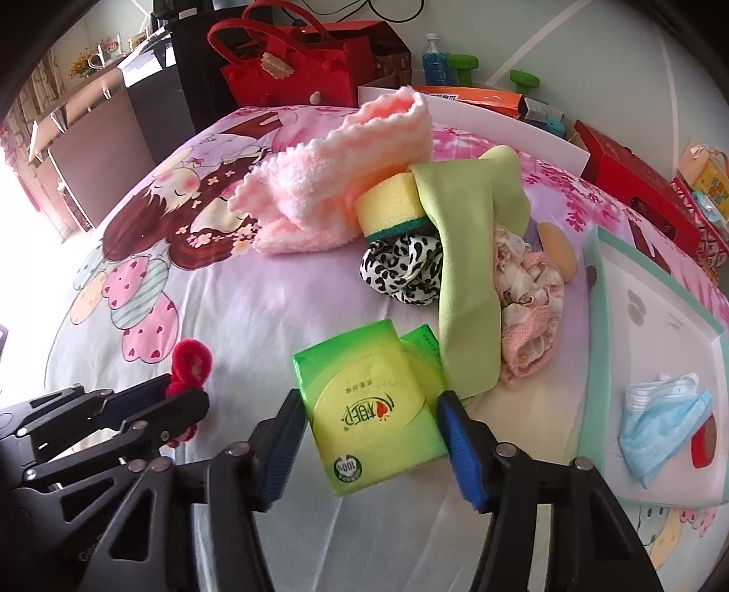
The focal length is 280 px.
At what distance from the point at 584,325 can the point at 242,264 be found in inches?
10.38

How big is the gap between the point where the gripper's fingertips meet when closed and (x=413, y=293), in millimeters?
63

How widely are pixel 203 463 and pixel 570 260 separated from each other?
10.09 inches

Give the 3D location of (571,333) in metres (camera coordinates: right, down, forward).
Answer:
(0.146, 0.009, 0.165)

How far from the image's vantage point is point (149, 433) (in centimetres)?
8.4

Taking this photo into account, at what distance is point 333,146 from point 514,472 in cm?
15.0

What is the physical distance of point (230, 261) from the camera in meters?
0.194

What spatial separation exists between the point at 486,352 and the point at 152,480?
5.68 inches

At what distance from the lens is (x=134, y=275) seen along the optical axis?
7.55 inches

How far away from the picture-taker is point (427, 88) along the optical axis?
377mm

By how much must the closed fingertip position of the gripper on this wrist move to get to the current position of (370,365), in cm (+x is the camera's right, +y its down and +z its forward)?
(0.0, -1.9, -1.8)

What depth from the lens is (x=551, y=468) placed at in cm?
6.6

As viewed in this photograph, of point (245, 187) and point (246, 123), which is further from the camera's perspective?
point (246, 123)

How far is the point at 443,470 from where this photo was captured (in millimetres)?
127

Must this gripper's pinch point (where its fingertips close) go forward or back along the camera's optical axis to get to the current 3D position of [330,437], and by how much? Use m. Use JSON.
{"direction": "back", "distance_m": 0.031}

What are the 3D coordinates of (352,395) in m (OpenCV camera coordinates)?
(-0.006, 0.028, 0.105)

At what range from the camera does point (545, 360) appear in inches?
5.63

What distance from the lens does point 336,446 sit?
0.096m

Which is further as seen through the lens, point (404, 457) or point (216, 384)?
point (216, 384)

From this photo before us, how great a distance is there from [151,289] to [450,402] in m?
0.241

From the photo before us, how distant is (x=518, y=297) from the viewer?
0.135 meters

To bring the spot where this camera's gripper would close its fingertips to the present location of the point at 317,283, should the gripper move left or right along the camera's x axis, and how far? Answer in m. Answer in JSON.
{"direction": "left", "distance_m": 0.035}

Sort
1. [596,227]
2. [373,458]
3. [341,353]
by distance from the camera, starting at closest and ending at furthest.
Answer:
[373,458] < [341,353] < [596,227]

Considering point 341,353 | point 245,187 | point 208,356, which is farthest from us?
point 245,187

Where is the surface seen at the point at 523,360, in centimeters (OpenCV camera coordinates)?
(8.6, 2.2, 13.8)

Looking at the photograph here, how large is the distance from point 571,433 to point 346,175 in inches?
7.91

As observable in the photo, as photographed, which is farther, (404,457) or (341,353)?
(341,353)
